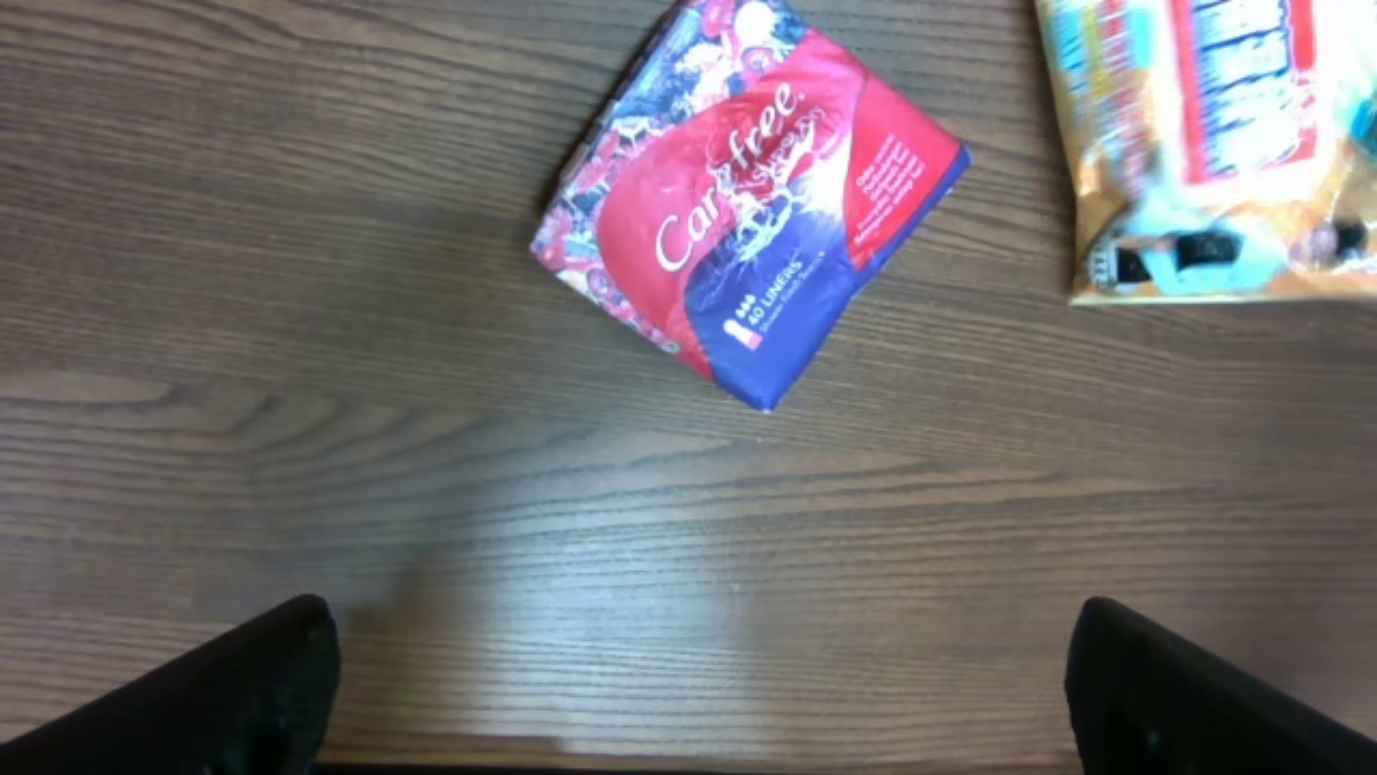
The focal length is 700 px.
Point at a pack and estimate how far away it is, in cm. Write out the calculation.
Position in the image: (762, 168)
Edges: (633, 327), (847, 51)
Size in the image = sqrt((847 - 633)^2 + (327 - 51)^2) = 349 px
Physical size: about 12.7 cm
Depth = focal length * physical size / size in the image = 700 * 12.7 / 349 = 25.5 cm
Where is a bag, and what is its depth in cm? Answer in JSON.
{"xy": [1212, 89], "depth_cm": 28.7}
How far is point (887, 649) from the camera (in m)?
0.397
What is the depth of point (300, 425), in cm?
31.8
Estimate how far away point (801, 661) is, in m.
0.392
